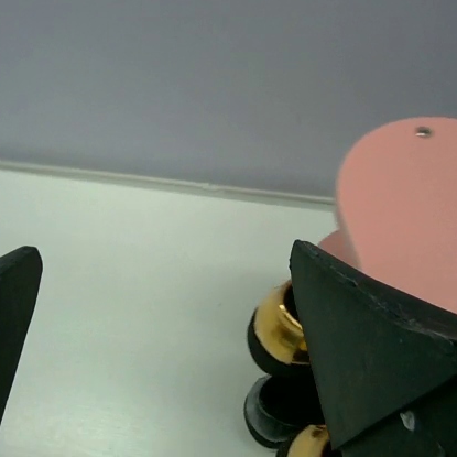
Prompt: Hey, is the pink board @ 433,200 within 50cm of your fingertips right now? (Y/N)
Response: Y

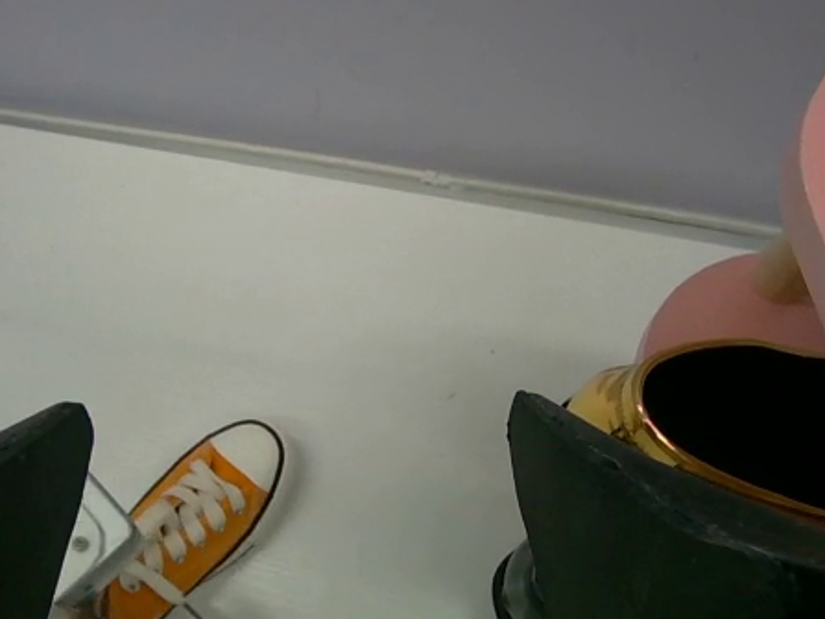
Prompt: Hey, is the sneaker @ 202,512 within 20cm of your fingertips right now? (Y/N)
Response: N

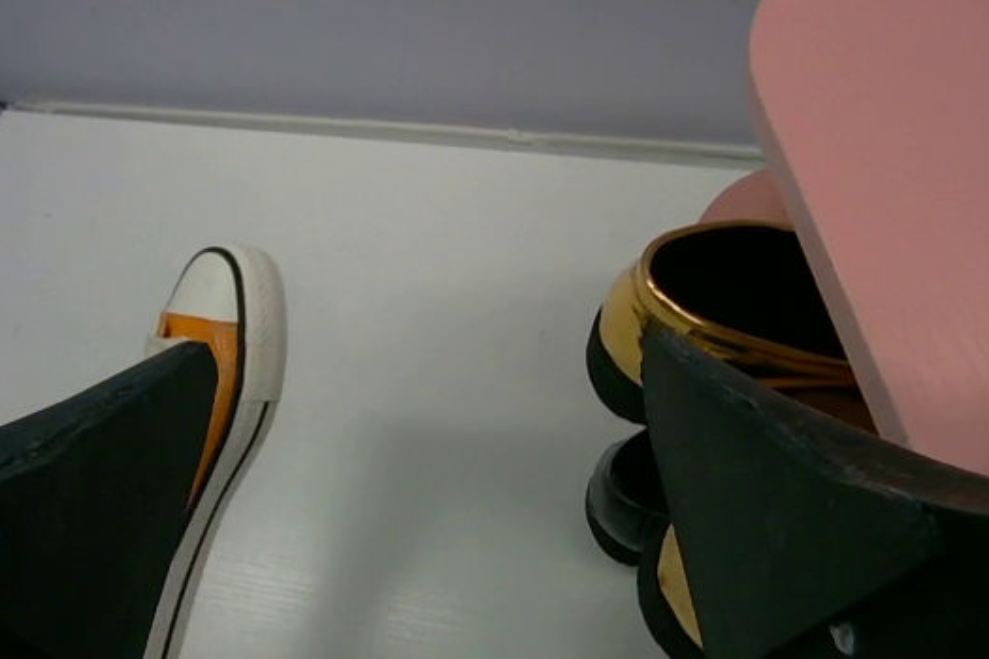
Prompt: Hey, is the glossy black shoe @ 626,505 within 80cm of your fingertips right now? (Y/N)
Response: Y

